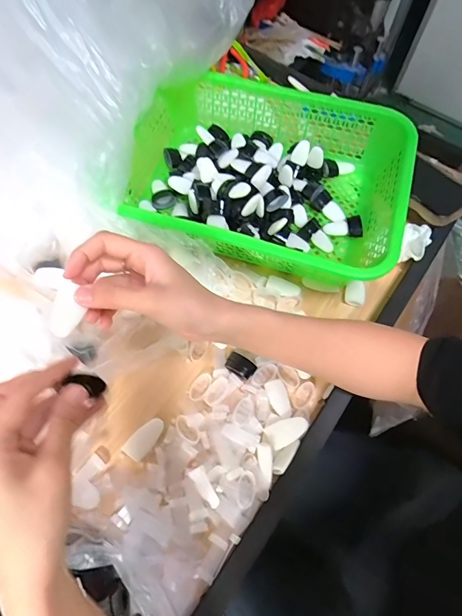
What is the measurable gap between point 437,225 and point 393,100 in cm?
178.7

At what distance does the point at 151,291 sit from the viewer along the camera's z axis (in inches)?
11.69

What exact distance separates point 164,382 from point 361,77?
146.9cm

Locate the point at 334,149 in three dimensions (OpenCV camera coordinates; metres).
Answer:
(0.156, -0.237, 0.575)

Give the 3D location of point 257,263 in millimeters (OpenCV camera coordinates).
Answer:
(34, -57, 492)

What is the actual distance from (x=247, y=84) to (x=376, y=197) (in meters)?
0.24

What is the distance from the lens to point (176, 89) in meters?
0.55

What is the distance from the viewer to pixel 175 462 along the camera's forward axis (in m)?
0.39

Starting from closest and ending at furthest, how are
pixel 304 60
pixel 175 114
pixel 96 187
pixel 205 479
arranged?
1. pixel 205 479
2. pixel 96 187
3. pixel 175 114
4. pixel 304 60

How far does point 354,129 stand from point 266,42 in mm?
898

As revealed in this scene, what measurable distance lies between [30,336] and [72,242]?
116 mm

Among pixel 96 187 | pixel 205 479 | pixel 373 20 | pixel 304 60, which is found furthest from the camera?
pixel 373 20

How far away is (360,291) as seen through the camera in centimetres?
48.1

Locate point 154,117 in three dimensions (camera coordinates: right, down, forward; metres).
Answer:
(-0.108, -0.270, 0.544)

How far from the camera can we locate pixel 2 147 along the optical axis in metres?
0.40

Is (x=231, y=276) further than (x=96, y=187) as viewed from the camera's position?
Yes

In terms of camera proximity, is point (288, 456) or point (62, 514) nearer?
point (62, 514)

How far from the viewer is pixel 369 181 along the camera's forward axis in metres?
0.56

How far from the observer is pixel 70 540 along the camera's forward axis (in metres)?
0.32

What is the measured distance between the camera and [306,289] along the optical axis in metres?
0.49

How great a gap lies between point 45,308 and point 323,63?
4.340ft

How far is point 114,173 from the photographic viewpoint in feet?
1.31

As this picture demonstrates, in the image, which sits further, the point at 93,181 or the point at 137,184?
the point at 137,184
